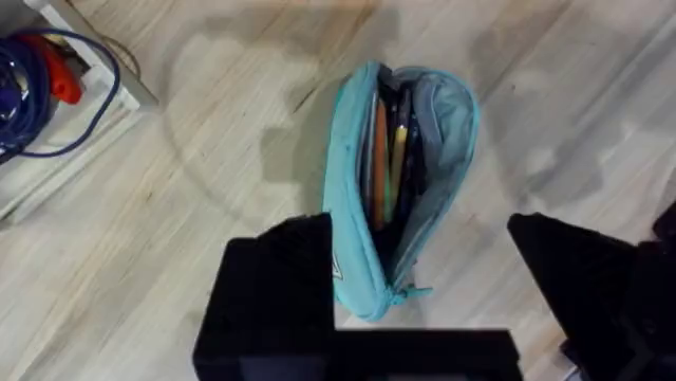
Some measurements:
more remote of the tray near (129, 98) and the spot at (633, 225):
The spot at (633, 225)
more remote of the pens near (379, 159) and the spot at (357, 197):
The pens near (379, 159)
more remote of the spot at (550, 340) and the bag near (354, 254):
The spot at (550, 340)
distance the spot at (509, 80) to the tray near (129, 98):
343 mm
